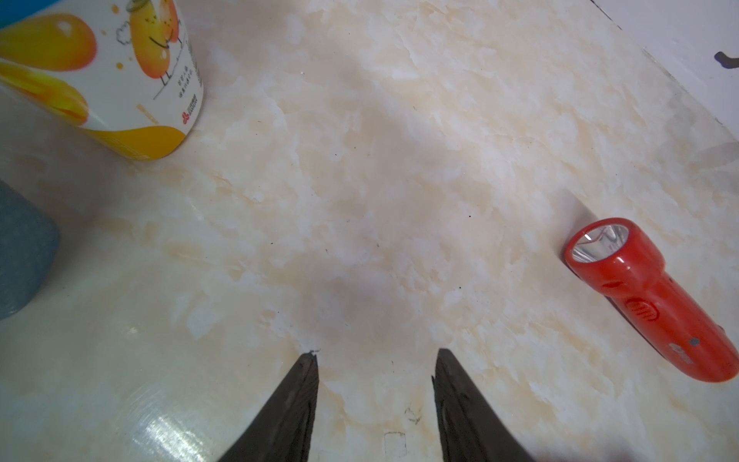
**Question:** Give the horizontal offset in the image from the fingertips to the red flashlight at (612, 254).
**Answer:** right 151 mm

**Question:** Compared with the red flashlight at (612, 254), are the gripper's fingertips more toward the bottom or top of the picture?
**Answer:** bottom

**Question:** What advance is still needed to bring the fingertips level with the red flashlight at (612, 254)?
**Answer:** ~74 mm

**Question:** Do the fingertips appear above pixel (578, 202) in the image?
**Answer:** no

